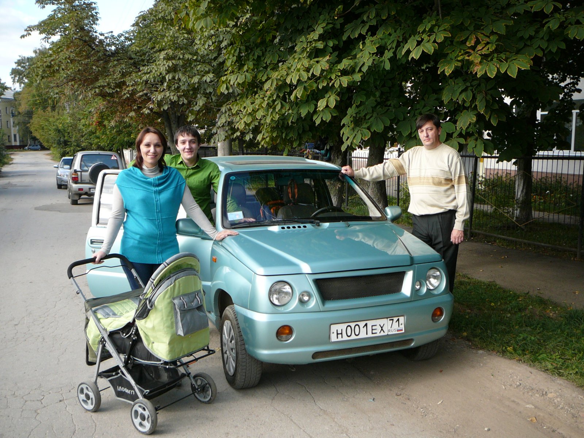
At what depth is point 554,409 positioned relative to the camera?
3.83 meters

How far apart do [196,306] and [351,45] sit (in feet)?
15.5

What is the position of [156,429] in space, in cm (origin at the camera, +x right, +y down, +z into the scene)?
(-88, 137, 356)

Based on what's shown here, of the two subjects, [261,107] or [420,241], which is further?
[261,107]

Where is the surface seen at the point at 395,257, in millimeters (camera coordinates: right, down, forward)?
(760, 284, 4055)

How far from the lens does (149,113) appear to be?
22.0m

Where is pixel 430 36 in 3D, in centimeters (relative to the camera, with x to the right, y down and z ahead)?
(150, -198, 596)

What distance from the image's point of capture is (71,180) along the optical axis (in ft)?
60.6

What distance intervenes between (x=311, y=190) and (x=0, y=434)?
10.2ft

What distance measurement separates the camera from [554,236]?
9555 mm

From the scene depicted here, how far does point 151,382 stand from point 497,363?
2.82m

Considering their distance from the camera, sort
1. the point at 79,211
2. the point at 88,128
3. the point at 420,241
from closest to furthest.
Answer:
the point at 420,241 → the point at 79,211 → the point at 88,128

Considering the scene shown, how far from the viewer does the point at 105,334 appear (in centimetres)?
366

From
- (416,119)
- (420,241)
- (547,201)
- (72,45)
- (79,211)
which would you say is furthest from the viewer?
(72,45)

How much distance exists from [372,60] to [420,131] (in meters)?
1.63

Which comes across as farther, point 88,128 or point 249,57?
point 88,128

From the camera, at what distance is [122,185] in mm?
4090

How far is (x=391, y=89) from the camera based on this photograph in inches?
277

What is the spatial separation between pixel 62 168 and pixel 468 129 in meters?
22.5

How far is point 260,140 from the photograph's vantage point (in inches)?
338

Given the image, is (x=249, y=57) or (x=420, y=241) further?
(x=249, y=57)

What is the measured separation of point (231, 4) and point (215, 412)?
210 inches

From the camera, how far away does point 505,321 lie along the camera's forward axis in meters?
5.51
